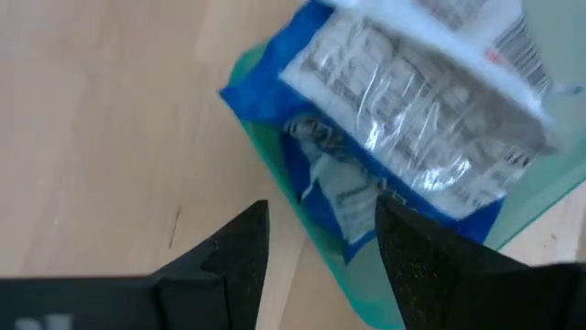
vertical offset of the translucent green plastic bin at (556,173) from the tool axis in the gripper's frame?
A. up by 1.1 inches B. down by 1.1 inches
B. down by 1.1 inches

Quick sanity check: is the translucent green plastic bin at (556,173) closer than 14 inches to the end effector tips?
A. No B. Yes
B. Yes

